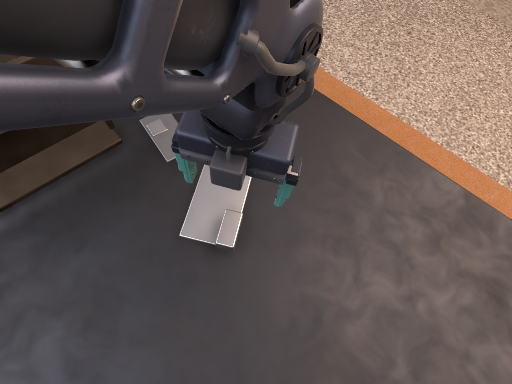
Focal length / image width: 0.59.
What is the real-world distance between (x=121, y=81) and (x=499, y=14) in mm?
2822

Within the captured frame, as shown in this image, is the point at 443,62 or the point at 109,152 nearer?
the point at 109,152

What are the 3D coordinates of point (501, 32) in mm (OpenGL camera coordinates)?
(1575, 1023, -1974)

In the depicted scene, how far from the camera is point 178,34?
4.38 inches

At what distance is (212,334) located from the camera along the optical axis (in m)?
0.45

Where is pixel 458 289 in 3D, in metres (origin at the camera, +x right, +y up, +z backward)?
(0.333, -0.160, -0.506)

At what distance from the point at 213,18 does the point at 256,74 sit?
0.143 ft

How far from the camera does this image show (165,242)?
1.626 ft

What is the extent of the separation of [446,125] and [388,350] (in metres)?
1.51

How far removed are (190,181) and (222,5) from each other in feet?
0.96

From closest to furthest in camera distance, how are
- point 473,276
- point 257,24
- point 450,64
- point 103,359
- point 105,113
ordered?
point 105,113 → point 257,24 → point 103,359 → point 473,276 → point 450,64

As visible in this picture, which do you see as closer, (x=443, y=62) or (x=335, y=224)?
(x=335, y=224)

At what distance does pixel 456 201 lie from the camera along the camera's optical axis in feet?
1.89

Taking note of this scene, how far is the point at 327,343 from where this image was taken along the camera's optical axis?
1.490ft

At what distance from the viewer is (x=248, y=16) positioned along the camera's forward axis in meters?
0.13

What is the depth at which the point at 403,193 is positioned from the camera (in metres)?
0.57

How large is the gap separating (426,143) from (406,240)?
1.19 metres

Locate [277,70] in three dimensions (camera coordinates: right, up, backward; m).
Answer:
(0.010, 0.059, -0.149)

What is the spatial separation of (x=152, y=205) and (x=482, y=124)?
1.80 metres

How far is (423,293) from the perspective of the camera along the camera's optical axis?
0.50 metres

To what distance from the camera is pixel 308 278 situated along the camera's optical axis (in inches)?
19.36

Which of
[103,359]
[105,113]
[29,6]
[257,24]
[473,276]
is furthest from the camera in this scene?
[473,276]
